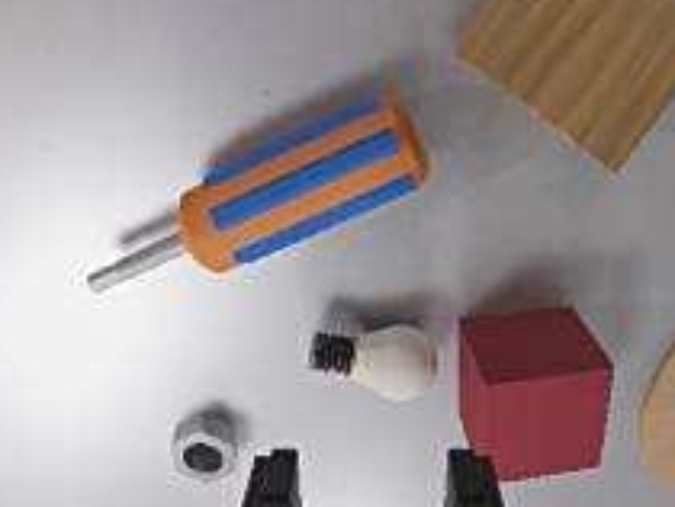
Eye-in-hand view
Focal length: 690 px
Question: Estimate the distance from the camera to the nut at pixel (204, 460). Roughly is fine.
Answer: Roughly 8 in.

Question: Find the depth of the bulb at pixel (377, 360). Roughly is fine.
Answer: Roughly 7 in.

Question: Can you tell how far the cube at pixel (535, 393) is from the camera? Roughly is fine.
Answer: Roughly 7 in.

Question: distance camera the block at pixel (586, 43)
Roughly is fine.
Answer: Roughly 5 in.

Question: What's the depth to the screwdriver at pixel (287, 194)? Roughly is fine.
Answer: Roughly 6 in.

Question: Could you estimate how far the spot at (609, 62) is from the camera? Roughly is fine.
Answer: Roughly 5 in.

